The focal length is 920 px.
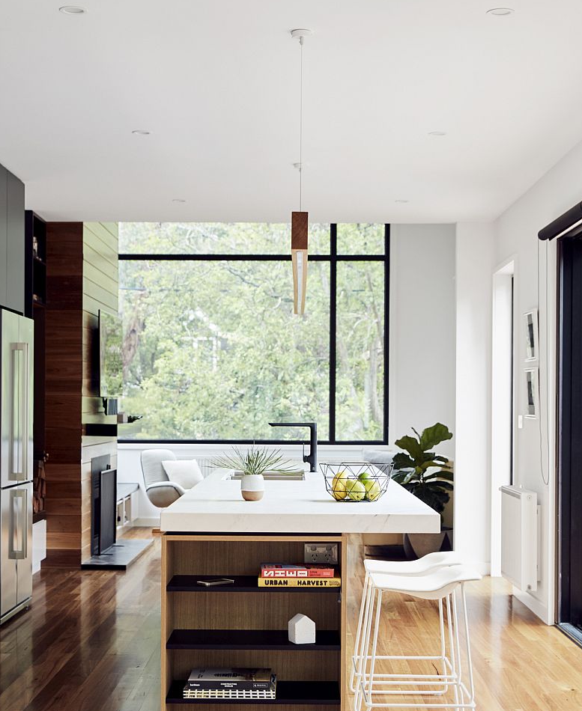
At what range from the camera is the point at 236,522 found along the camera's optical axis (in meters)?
2.88

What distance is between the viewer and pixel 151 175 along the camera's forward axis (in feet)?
18.4

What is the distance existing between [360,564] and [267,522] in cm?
479

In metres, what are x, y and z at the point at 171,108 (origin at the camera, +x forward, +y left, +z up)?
(4.43, 0.56, 1.15)

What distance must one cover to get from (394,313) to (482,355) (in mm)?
3140

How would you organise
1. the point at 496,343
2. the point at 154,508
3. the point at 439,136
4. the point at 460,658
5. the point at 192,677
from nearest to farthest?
the point at 192,677
the point at 460,658
the point at 439,136
the point at 496,343
the point at 154,508

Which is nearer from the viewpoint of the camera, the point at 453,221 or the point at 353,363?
the point at 453,221

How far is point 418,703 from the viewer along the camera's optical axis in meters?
3.80

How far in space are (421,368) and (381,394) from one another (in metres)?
0.51

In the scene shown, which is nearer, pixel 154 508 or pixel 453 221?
pixel 453 221

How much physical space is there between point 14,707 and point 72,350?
372 cm

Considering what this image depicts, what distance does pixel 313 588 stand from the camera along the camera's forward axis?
9.59ft

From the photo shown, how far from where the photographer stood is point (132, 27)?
3501 millimetres

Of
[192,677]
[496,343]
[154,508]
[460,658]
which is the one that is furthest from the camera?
[154,508]

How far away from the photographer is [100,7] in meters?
3.32

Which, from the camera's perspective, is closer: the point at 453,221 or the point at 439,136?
the point at 439,136

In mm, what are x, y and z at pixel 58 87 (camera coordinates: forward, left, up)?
(4133, 1014, 1166)

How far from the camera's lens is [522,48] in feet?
12.1

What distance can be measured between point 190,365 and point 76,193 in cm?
401

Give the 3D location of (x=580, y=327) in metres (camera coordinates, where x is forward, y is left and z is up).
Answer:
(5.26, -1.64, 0.16)

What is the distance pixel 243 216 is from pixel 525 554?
3063 millimetres

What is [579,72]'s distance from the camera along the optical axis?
12.9ft

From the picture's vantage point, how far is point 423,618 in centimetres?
552
